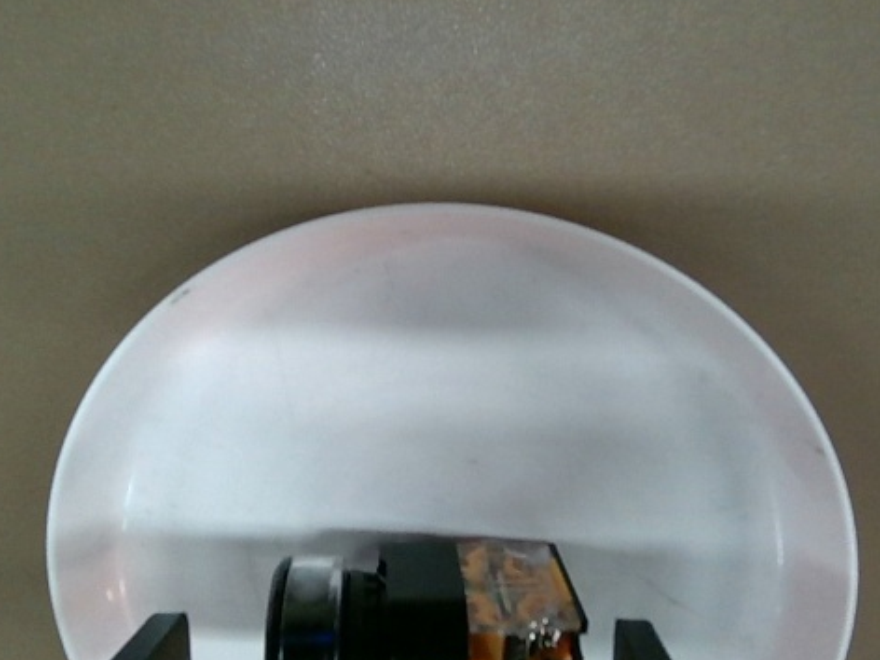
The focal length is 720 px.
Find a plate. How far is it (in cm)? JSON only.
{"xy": [444, 370], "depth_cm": 16.9}
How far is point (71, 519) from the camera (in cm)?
16.9
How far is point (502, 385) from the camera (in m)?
0.170
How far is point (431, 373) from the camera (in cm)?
17.0
